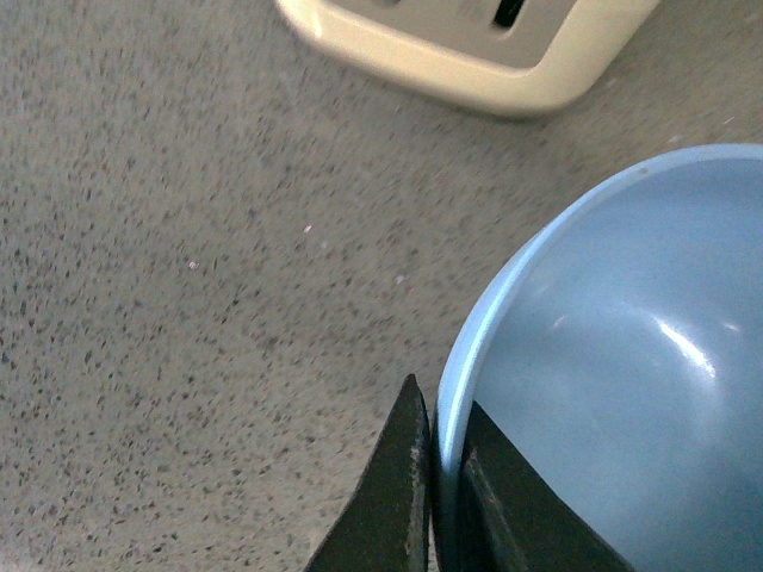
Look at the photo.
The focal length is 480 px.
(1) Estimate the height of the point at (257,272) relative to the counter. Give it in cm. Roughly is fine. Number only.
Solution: 0
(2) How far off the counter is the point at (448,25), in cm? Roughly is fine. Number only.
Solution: 6
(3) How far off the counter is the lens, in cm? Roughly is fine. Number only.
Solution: 19
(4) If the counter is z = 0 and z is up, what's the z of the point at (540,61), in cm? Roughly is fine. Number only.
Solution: 6
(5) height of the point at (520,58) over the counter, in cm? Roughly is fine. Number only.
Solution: 6
